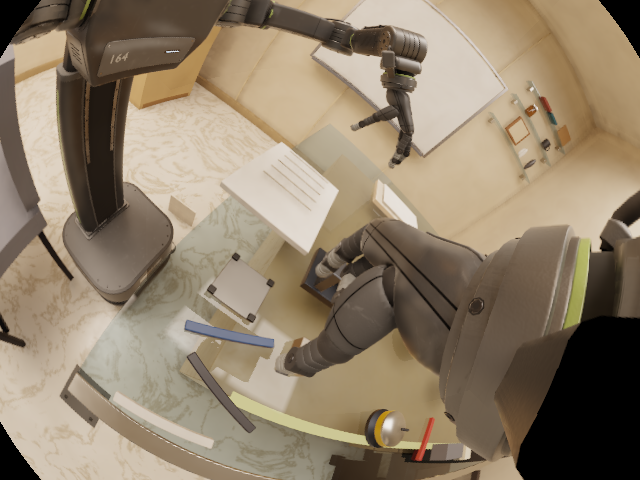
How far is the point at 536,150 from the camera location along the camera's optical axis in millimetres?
1313

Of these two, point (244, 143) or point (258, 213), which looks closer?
point (258, 213)

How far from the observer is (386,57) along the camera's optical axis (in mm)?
224

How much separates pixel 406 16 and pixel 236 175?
6.359 ft

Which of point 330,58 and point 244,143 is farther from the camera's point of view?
point 244,143

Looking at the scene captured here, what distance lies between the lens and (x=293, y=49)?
58.85 inches

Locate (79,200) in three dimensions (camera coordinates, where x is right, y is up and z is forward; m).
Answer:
(-0.760, 0.125, 0.393)

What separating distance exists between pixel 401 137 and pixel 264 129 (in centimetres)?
204.6

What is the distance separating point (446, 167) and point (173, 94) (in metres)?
2.672

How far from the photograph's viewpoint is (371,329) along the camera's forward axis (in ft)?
0.244

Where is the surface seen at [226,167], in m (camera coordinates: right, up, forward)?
(-0.705, 0.546, 1.509)

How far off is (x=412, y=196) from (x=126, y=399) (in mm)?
2389

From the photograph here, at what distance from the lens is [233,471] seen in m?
0.154

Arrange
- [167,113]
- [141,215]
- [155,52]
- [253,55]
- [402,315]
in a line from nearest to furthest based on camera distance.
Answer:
1. [402,315]
2. [155,52]
3. [141,215]
4. [167,113]
5. [253,55]

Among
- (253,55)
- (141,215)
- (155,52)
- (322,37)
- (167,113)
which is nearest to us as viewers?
(155,52)

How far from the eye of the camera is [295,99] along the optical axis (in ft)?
5.976

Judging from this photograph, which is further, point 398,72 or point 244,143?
point 244,143

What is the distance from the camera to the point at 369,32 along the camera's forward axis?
29.6 cm

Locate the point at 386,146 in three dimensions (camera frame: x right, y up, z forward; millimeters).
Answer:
(623, 876, 1889)

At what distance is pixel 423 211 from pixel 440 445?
217.6 centimetres

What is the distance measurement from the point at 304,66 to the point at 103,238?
200.6 cm

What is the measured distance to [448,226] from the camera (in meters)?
2.186

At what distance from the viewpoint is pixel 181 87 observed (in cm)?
143.0
